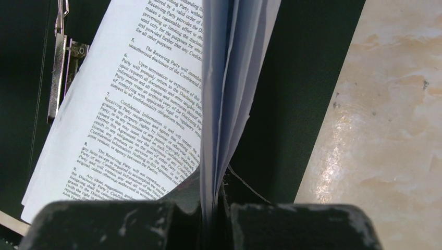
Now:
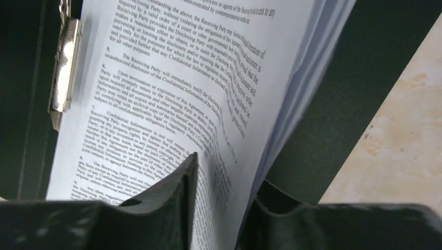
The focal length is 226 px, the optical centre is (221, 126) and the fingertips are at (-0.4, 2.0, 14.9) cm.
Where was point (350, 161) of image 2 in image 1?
[324, 132]
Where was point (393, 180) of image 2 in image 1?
[374, 148]
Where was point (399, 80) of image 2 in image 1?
[352, 45]
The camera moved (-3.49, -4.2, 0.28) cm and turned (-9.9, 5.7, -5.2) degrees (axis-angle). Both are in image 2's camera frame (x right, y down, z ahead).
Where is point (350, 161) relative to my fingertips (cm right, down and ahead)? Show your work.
Same point in image 1: (324, 132)
Lens distortion: small
Without the rotation = (324, 132) rotated by (9.9, -5.7, 5.2) degrees = (299, 101)
Disparity in y = 101 − 161 = -60 px
Pixels from centre = 101 − 126 = -25 px
Depth = (focal length × move down − pixels from centre × move ahead) / disparity = (226 × (-4.2) − (-25) × 0.28) / (-60) = (-949.2 − (-7)) / (-60) = -942.2 / (-60) = 15.7 cm
Right of the camera ≈ 9.1 cm
Down from the camera ≈ 2.5 cm
Offset = (right, down, depth) − fingertips = (9.1, 2.5, 15.7) − (-0.4, 2.0, 14.9) = (9.5, 0.5, 0.8) cm
Between the fingers? no
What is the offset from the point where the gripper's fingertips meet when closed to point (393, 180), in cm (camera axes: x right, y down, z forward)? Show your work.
Same point in image 1: (374, 148)
Lens distortion: small
Without the rotation = (374, 148) rotated by (9.9, -5.7, 5.2) degrees = (342, 121)
Disparity in y = 121 − 180 = -59 px
Pixels from centre = 121 − 126 = -5 px
Depth = (focal length × move down − pixels from centre × move ahead) / disparity = (226 × (-4.2) − (-5) × 0.28) / (-59) = (-949.2 − (-1.4)) / (-59) = -947.8 / (-59) = 16.1 cm
Right of the camera ≈ 12.5 cm
Down from the camera ≈ 3.9 cm
Offset = (right, down, depth) − fingertips = (12.5, 3.9, 16.1) − (-0.4, 2.0, 14.9) = (12.9, 1.9, 1.2) cm
Between the fingers? no
